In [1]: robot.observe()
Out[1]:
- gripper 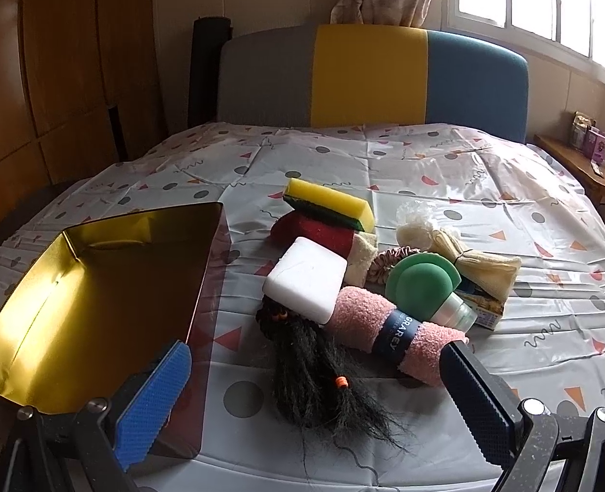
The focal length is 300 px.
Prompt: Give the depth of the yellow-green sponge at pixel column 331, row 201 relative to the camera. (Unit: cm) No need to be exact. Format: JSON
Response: {"estimate_cm": 33}

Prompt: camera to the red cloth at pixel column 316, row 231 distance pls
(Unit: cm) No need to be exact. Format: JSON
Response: {"estimate_cm": 32}

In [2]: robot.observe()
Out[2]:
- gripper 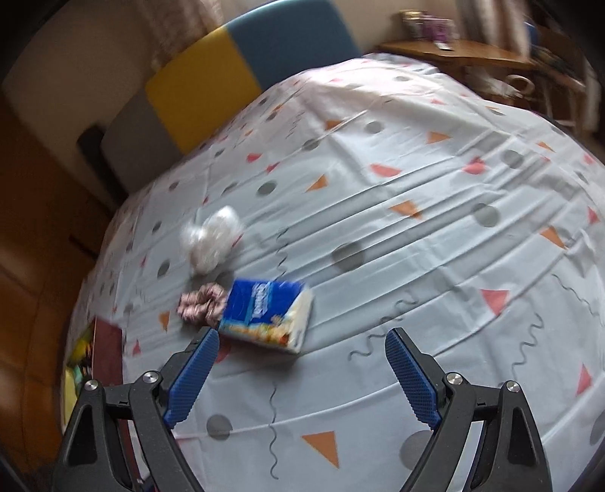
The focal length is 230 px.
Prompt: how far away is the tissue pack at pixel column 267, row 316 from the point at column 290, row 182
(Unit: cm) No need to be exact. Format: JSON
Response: {"estimate_cm": 19}

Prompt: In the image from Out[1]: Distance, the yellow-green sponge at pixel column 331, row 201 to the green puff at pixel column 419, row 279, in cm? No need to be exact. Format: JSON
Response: {"estimate_cm": 13}

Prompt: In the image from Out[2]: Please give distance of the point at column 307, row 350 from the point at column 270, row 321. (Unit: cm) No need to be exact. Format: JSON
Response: {"estimate_cm": 4}

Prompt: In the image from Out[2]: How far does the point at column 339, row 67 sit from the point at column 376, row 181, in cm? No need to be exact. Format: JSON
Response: {"estimate_cm": 43}

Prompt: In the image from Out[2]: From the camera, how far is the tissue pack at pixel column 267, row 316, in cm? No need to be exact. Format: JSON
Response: {"estimate_cm": 17}

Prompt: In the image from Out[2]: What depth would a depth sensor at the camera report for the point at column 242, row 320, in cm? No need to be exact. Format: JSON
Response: {"estimate_cm": 18}

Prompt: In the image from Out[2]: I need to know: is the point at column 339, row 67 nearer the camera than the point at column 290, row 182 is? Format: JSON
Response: {"estimate": false}

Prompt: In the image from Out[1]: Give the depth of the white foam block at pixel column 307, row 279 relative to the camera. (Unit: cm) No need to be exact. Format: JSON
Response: {"estimate_cm": 24}

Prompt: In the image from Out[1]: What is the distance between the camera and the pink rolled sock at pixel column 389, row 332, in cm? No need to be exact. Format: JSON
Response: {"estimate_cm": 21}

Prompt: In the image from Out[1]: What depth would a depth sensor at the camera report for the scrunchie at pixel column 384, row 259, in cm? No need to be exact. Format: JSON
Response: {"estimate_cm": 30}

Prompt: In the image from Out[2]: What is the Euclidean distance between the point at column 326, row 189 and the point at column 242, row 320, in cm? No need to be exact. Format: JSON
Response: {"estimate_cm": 17}

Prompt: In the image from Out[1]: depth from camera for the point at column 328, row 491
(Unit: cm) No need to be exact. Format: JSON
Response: {"estimate_cm": 14}

